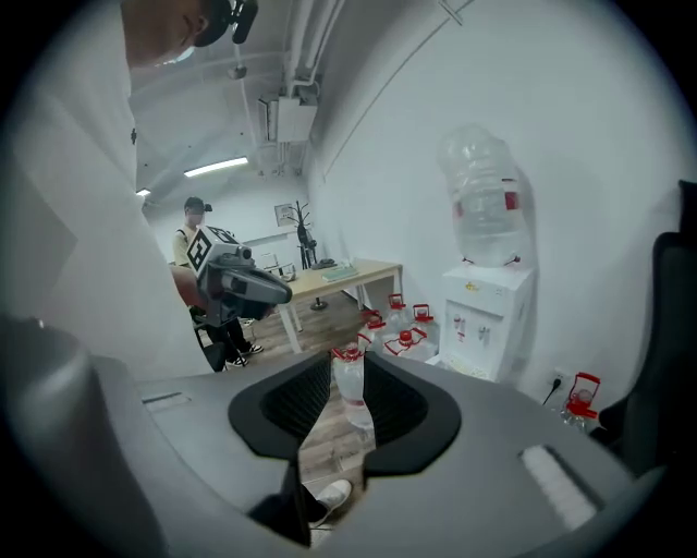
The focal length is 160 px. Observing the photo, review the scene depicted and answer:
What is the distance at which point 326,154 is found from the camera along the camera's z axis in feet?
7.32

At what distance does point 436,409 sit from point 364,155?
1.80 meters

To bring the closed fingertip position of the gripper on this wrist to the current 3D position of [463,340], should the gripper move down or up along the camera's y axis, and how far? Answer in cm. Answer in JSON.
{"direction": "down", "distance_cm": 22.8}

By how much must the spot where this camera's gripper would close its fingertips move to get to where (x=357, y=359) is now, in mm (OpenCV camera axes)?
(50, 373, 672)

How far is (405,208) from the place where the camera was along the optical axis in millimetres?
1113

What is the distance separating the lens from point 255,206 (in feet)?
12.18

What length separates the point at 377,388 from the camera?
8.7 cm

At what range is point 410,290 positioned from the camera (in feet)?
4.21

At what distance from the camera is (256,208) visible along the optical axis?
146.84 inches

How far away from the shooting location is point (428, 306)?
41.58 inches

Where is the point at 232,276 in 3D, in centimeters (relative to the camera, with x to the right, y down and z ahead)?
(-15.9, 0.2, 19.6)

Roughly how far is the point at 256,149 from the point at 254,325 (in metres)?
3.14

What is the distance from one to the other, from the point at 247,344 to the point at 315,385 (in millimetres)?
2189

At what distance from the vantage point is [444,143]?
0.45m

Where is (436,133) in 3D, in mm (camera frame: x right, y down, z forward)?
(482, -786, 680)

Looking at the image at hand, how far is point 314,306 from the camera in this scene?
275.9 cm

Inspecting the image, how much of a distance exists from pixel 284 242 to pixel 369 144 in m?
3.48

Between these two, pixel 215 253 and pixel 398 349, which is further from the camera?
pixel 398 349

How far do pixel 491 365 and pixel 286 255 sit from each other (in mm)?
4421

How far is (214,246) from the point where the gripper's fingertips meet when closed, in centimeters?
21.8

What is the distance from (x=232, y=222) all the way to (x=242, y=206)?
0.48 meters

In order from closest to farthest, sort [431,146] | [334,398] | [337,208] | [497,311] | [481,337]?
[497,311], [481,337], [431,146], [334,398], [337,208]

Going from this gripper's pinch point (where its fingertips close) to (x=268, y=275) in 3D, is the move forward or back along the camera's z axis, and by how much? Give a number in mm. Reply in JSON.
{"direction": "forward", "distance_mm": 136}

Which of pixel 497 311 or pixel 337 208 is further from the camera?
pixel 337 208

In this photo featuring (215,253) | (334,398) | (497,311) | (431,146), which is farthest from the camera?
(334,398)

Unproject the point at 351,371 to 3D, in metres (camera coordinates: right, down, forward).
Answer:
(0.010, 0.479, 0.752)

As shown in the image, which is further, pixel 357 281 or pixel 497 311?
pixel 357 281
